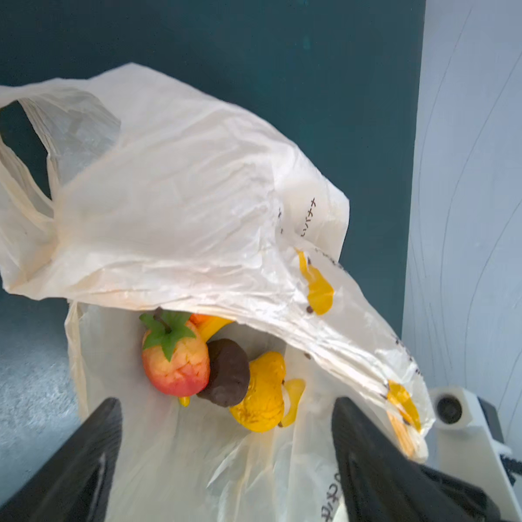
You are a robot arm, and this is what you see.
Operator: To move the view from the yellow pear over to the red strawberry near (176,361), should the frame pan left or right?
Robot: left
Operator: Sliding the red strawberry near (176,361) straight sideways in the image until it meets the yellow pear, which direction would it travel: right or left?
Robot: right
